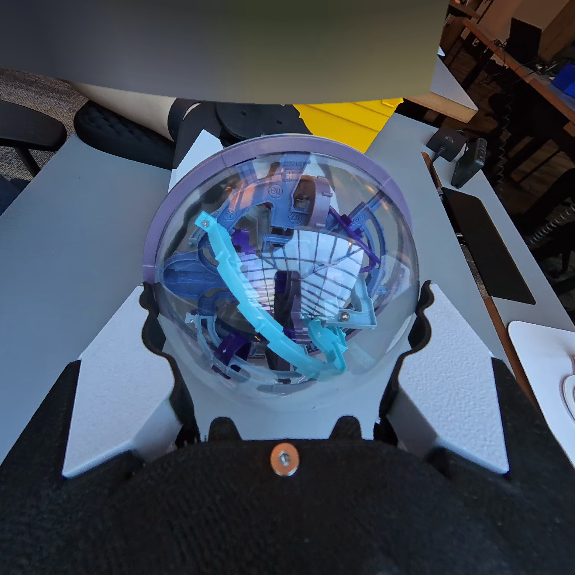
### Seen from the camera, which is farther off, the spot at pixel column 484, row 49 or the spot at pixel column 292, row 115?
The spot at pixel column 484, row 49

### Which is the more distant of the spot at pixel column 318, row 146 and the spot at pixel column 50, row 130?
The spot at pixel column 50, row 130

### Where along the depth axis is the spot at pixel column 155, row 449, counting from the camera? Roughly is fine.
0.06 m

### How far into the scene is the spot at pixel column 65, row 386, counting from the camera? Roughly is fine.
0.07 m

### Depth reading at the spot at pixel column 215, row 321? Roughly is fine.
0.13 m

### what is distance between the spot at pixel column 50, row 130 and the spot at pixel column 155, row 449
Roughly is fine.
0.57 m

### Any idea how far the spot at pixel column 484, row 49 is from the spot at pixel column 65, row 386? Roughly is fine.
3.27 m

